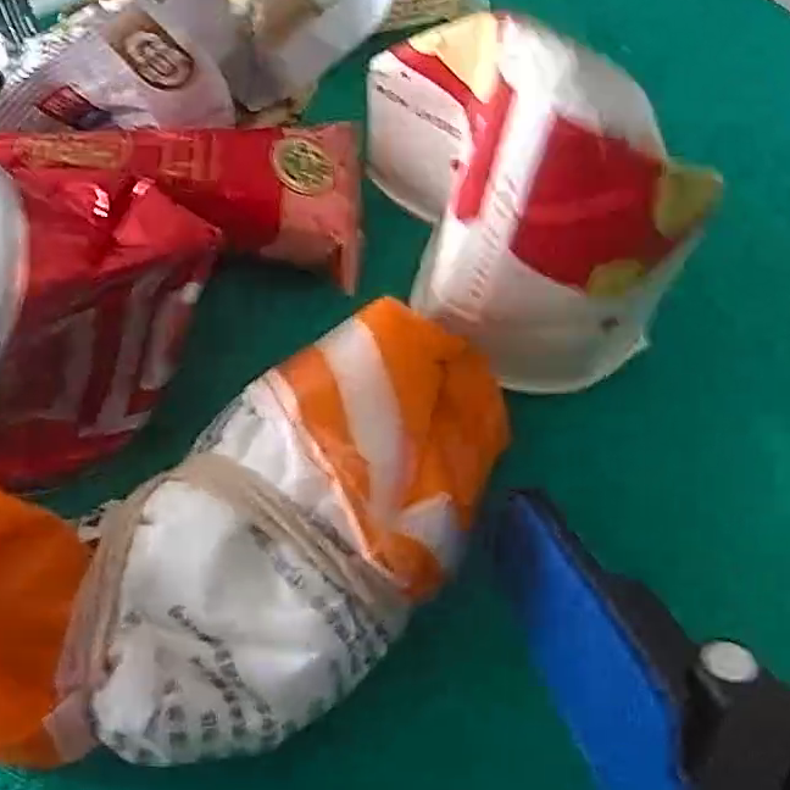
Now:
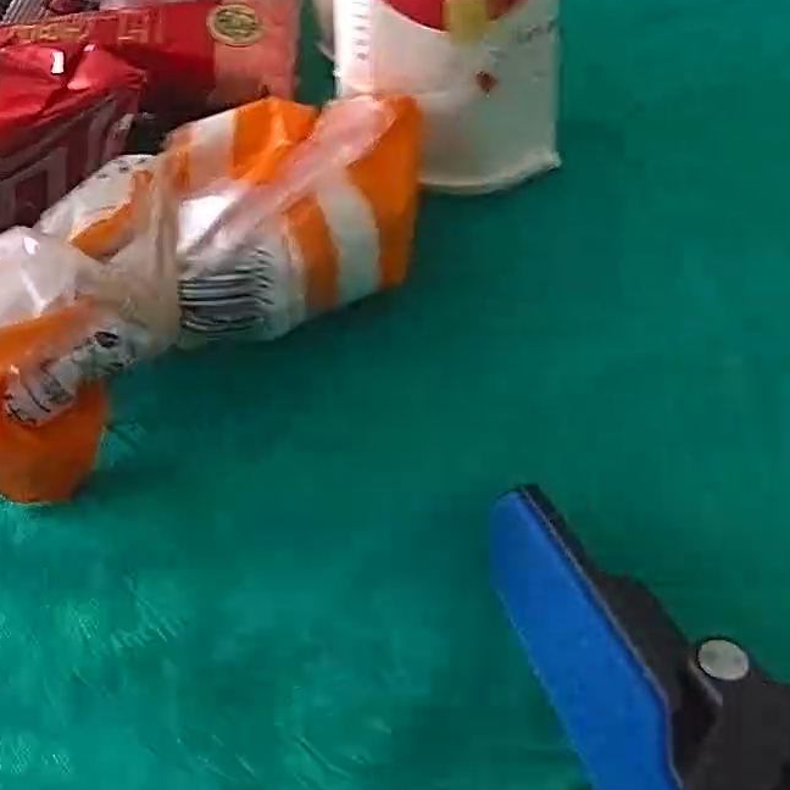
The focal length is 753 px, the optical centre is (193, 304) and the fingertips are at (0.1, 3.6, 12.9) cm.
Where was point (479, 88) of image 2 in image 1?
[602, 328]
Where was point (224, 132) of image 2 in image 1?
[370, 360]
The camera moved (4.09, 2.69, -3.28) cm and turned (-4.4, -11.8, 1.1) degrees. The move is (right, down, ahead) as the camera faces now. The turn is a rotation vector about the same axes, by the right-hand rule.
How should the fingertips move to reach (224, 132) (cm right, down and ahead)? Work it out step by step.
Match in image 1: (370, 360)
Lens distortion: small
With the camera's turn undone = (370, 360) rotated by (4.4, 11.8, -1.1) degrees = (544, 299)
Disparity in x = 544 - 224 = 320 px
Pixels from centre = 544 - 193 = 351 px
Depth = (focal length * move right - pixels from centre * move ahead) / disparity = (753 * 4.09 - 351 * (-3.28)) / 320 = (3079.77 - (-1151.28)) / 320 = 4231.05 / 320 = 13.2 cm
Right of the camera = (x - centre x) * depth / focal length = (224 - 193) * 13.2 / 753 = 0.5 cm
Down from the camera = (y - centre y) * depth / focal length = (132 - 304) * 13.2 / 753 = -3.0 cm
From the fingertips = (right, down, depth) - fingertips = (0.5, -3.0, 13.2) - (0.1, 3.6, 12.9) = (0.4, -6.6, 0.3) cm
If I closed now, would that point be between the fingertips? no
